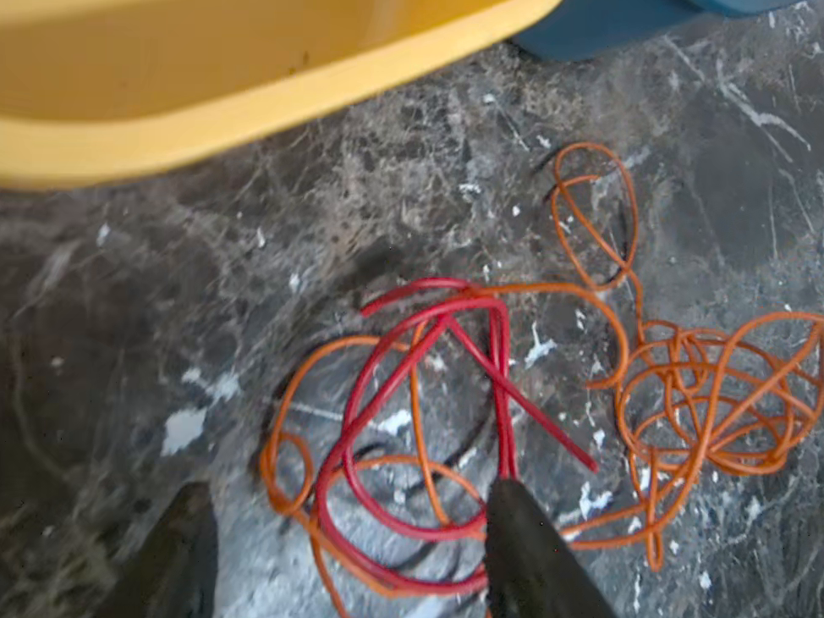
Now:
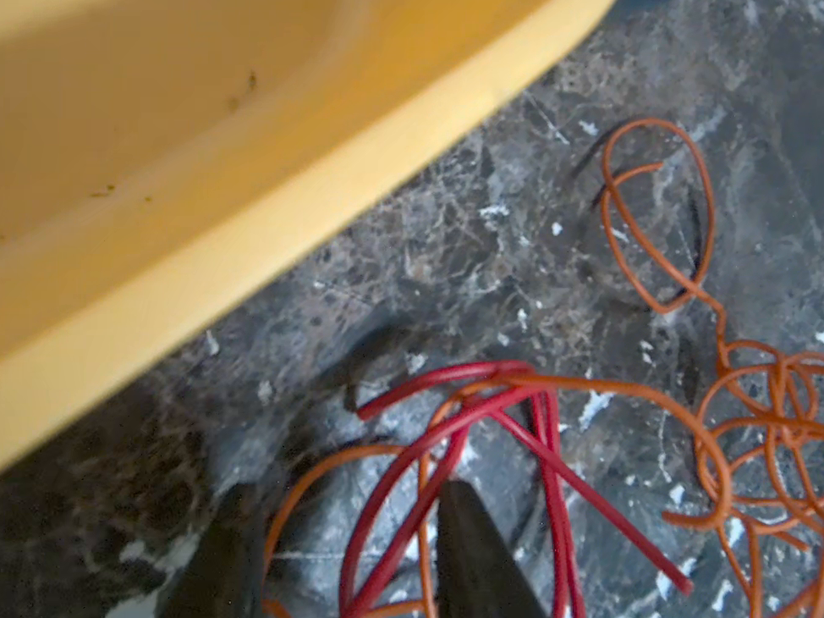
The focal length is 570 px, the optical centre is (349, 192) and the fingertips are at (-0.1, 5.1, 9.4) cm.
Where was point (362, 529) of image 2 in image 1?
[359, 394]
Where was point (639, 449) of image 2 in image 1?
[571, 394]
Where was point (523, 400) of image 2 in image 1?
[483, 311]
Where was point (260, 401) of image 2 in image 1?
[290, 288]
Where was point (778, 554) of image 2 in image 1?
[680, 509]
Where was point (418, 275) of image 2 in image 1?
[410, 222]
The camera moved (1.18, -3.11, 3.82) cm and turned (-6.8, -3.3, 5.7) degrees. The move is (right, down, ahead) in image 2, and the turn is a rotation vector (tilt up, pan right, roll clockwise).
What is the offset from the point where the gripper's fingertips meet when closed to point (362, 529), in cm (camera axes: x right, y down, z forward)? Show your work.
Match in image 1: (359, 394)
Lens distortion: small
Corrected for the turn = (359, 394) rotated by (6.8, 3.3, -5.7) degrees = (407, 318)
Disparity in y = 318 - 529 = -211 px
Pixels from centre = 318 - 192 = 126 px
Depth = (focal length * move down - pixels from centre * move ahead) / disparity = (570 * (-3.11) - 126 * 3.82) / (-211) = (-1772.7 - 481.32) / (-211) = -2254.02 / (-211) = 10.7 cm
Right of the camera ~ 0.3 cm
Down from the camera ~ 5.9 cm
From the fingertips = (right, down, depth) - fingertips = (0.3, 5.9, 10.7) - (-0.1, 5.1, 9.4) = (0.4, 0.8, 1.3) cm
Between the fingers? maybe
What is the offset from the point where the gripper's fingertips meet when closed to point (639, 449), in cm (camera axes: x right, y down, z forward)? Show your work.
Match in image 1: (571, 394)
Lens distortion: small
Corrected for the turn = (571, 394) rotated by (6.8, 3.3, -5.7) degrees = (618, 301)
Disparity in y = 301 - 449 = -148 px
Pixels from centre = 301 - 192 = 109 px
Depth = (focal length * move down - pixels from centre * move ahead) / disparity = (570 * (-3.11) - 109 * 3.82) / (-148) = (-1772.7 - 416.38) / (-148) = -2189.08 / (-148) = 14.8 cm
Right of the camera ~ 7.6 cm
Down from the camera ~ 6.2 cm
From the fingertips = (right, down, depth) - fingertips = (7.6, 6.2, 14.8) - (-0.1, 5.1, 9.4) = (7.7, 1.1, 5.4) cm
Between the fingers? no
